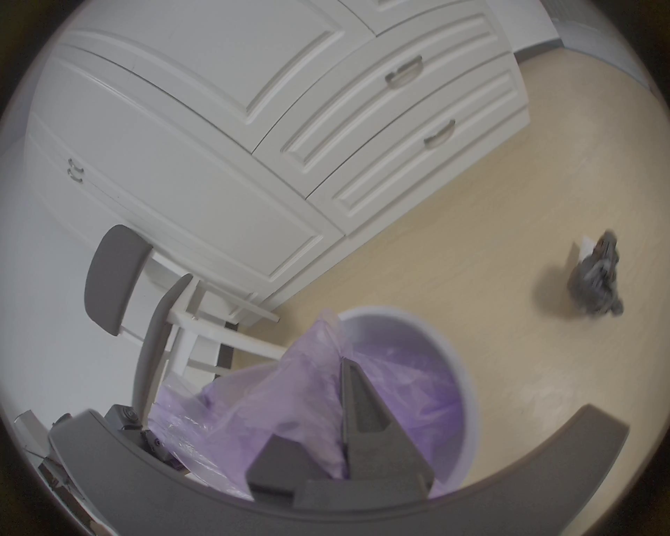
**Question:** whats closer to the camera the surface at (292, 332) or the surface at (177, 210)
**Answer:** the surface at (177, 210)

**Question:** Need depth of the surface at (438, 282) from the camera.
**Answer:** 382 millimeters

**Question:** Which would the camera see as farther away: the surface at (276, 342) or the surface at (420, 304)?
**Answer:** the surface at (276, 342)

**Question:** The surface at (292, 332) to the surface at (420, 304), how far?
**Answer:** 491 millimeters

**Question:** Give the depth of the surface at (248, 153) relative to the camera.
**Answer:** 365 millimeters

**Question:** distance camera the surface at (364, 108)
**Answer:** 325 millimeters

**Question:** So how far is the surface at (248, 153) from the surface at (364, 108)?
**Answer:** 292 millimeters

